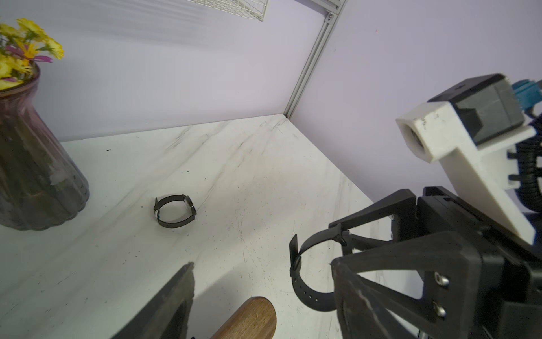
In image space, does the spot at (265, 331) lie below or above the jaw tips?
In the frame, the spot at (265, 331) is below the jaw tips.
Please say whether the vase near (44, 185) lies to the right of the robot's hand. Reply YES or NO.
NO.
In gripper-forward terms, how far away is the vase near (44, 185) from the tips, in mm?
Roughly 156 mm ahead of the tips.
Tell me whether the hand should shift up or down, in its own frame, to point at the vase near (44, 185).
Shift down.
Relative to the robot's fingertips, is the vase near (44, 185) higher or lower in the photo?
In the photo, the vase near (44, 185) appears higher than the robot's fingertips.
